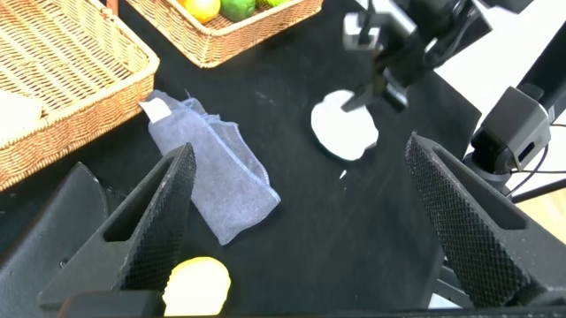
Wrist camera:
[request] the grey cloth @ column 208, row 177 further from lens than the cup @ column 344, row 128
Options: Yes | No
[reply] No
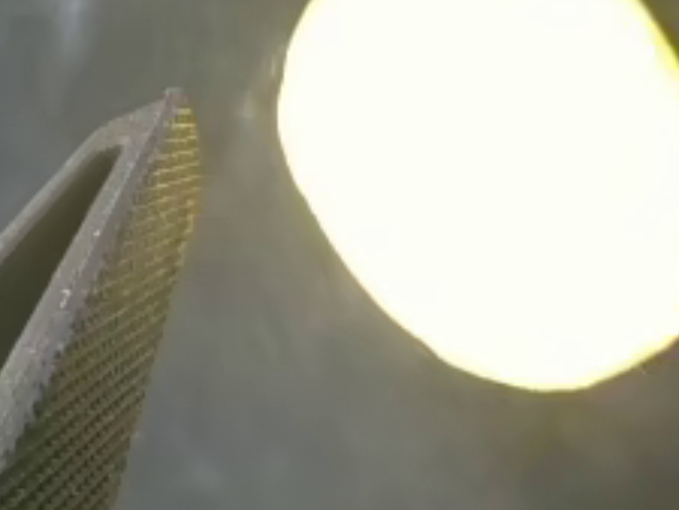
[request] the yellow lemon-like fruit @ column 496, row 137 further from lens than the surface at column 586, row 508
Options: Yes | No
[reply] No
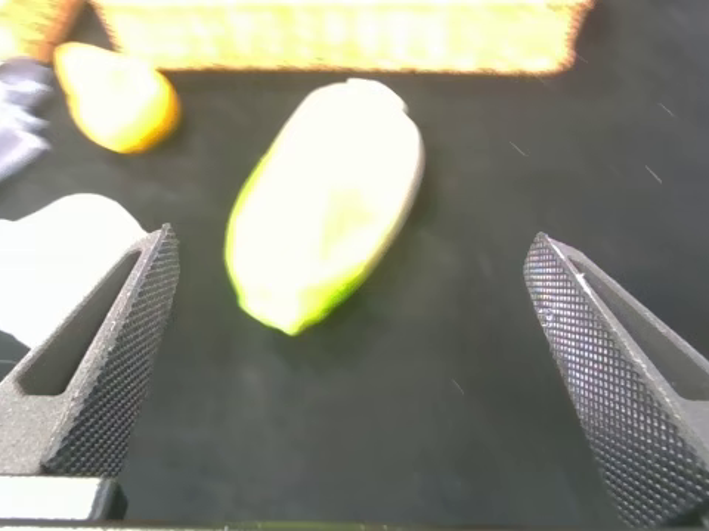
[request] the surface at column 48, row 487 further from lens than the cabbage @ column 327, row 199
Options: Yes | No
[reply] No
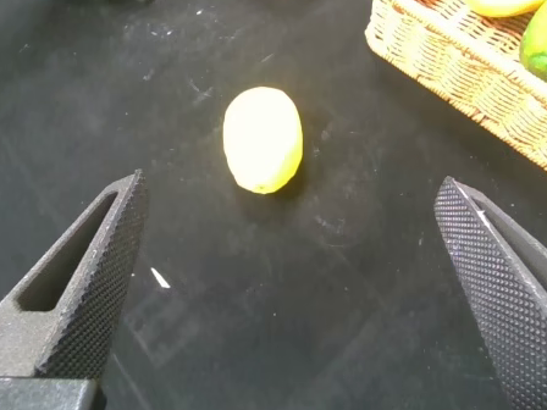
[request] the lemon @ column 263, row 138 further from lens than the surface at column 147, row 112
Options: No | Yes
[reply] No
